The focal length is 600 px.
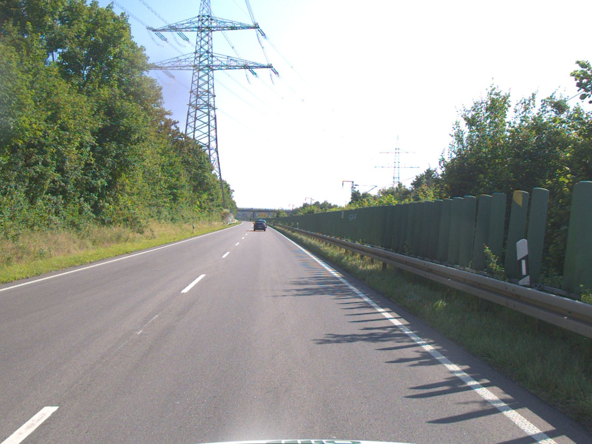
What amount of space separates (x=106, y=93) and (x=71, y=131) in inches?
390

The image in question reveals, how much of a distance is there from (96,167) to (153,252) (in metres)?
7.16

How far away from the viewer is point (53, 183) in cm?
2968

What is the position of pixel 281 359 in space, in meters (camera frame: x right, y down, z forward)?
(-0.17, 1.44, 6.60)

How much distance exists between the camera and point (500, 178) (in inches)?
576

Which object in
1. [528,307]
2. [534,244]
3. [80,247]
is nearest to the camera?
[528,307]

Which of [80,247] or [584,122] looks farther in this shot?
[80,247]

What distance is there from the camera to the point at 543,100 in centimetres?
1559

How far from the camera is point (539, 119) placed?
15.5 m

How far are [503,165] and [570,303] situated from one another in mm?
9706

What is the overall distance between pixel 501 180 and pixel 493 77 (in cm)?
284

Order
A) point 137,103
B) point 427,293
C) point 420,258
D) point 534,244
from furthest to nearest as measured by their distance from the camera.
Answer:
point 137,103 → point 420,258 → point 427,293 → point 534,244

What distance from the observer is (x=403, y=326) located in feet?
29.2

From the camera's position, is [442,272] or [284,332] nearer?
[284,332]

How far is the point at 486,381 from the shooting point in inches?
231

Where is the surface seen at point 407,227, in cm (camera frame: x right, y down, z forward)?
(281, 14, 1506)

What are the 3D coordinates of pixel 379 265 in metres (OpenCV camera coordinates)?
(2.51, 1.26, 18.11)

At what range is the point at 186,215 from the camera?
2855 inches

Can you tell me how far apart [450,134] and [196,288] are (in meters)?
10.1

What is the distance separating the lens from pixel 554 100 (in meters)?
13.8

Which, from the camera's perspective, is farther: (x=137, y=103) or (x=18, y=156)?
(x=137, y=103)

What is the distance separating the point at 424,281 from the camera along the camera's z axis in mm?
13531

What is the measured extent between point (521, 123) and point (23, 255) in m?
15.8
